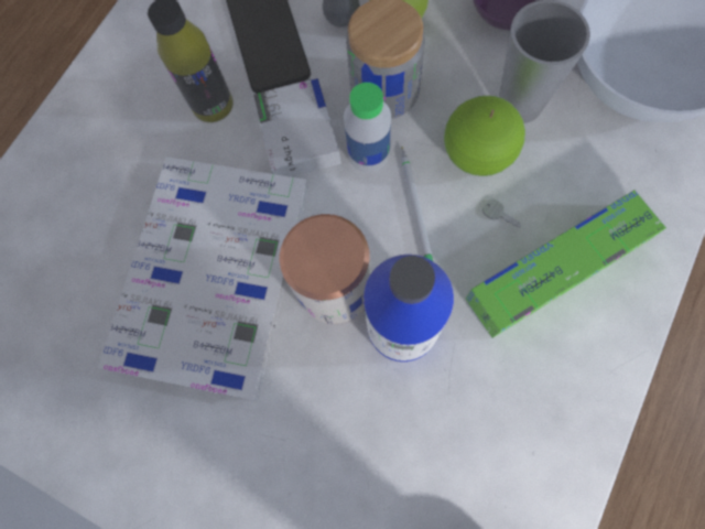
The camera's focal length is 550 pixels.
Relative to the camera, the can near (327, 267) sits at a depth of 0.444 m.
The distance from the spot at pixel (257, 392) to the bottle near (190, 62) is 0.317 m.
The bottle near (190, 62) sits 0.517 m from the camera.
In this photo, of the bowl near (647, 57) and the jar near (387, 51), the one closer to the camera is the jar.
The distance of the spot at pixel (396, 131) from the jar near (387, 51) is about 0.106 m.
